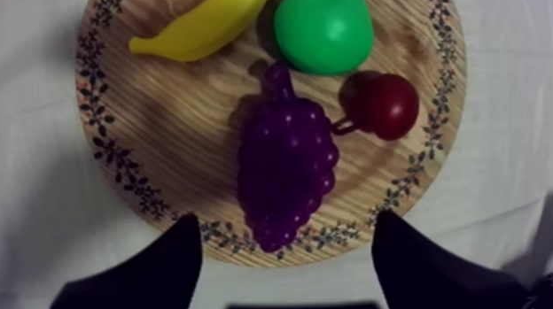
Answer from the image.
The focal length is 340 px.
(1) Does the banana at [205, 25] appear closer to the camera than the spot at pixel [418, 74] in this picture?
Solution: Yes
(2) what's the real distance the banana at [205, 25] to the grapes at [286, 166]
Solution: Approximately 107mm
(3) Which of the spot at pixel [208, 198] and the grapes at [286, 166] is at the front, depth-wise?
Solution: The grapes at [286, 166]
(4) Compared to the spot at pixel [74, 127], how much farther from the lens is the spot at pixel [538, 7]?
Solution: Approximately 47mm
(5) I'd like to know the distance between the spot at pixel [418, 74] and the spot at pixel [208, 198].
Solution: Approximately 204mm
